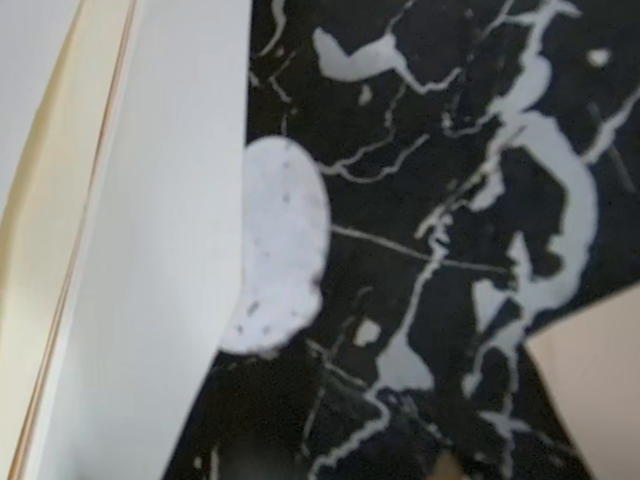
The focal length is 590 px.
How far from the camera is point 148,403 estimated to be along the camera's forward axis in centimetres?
10.8

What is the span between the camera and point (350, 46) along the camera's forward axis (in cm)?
11.0

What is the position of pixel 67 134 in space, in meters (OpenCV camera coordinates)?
(-0.054, -0.021, 0.118)

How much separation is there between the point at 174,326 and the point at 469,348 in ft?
0.159

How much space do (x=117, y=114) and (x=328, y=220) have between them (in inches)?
1.87

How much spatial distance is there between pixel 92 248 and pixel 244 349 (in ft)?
0.120

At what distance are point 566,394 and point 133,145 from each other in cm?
8.0

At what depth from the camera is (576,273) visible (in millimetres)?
99

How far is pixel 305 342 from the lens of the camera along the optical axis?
0.344 feet

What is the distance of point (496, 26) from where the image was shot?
0.105m

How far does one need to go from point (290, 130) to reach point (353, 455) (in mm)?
52

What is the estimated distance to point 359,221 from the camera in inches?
4.16

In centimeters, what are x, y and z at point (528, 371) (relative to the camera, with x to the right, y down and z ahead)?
(2.7, 1.7, 9.8)

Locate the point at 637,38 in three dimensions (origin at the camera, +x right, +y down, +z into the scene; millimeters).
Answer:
(43, -27, 101)

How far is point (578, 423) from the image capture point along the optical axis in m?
0.093

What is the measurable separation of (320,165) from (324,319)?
25mm

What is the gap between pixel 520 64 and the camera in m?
0.104

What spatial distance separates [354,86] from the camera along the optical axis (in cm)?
10.9
